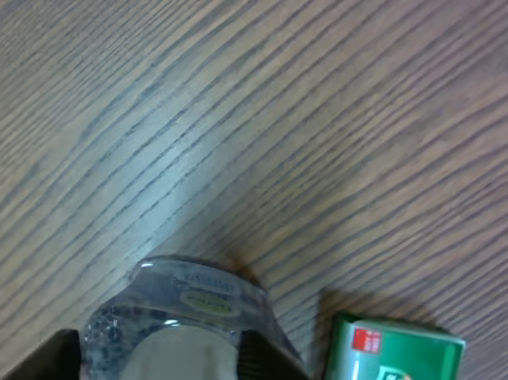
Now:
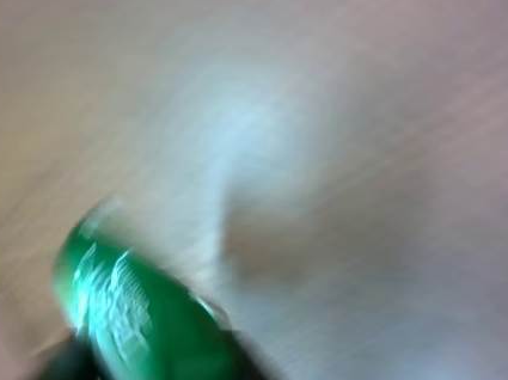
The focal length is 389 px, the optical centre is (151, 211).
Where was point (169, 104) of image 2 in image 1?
[86, 191]
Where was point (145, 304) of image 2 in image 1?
moved
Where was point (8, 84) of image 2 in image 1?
out of view
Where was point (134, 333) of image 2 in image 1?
moved
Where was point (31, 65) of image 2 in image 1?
out of view
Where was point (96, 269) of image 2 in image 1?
moved
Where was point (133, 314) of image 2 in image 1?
moved
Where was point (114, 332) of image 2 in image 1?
moved
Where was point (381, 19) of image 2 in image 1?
[303, 108]
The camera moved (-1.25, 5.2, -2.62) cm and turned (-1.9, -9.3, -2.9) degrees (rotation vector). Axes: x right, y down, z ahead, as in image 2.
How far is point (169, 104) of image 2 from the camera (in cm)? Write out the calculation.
In image 1: (86, 191)
Lens distortion: small
Without the rotation = (86, 191) rotated by (1.9, 9.3, 2.9) degrees = (151, 177)
Shift in y = 177 - 104 = 73 px
Pixels from centre = 177 - 211 = -34 px
Depth = (focal length · move down - pixels from centre · move ahead) / shift = (389 · 5.2 - (-34) · (-2.62)) / 73 = (2022.8 - 89.08) / 73 = 1933.72 / 73 = 26.5 cm
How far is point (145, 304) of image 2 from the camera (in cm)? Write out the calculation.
In image 1: it moved, so can't triangulate
Depth by eye ≈ 8.8 cm
